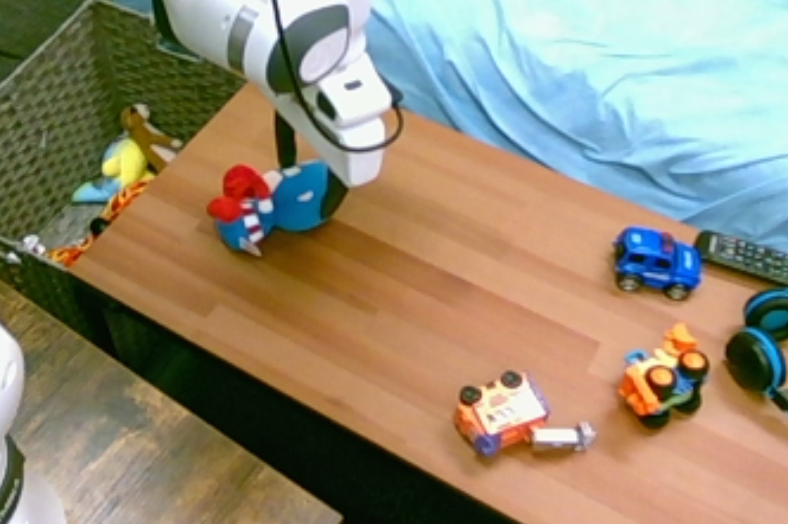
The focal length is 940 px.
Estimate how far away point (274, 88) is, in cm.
85.6
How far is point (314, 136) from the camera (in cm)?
102.9
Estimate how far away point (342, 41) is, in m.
0.875
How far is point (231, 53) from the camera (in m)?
0.858
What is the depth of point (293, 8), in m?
0.841
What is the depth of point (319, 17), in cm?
84.7
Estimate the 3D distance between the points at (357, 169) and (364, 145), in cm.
2.9
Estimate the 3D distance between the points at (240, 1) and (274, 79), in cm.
7.8
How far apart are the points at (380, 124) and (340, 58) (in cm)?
10.9
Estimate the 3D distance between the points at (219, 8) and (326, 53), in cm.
10.6
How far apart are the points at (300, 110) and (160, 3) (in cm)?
22.9
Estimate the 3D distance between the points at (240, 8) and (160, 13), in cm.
8.4
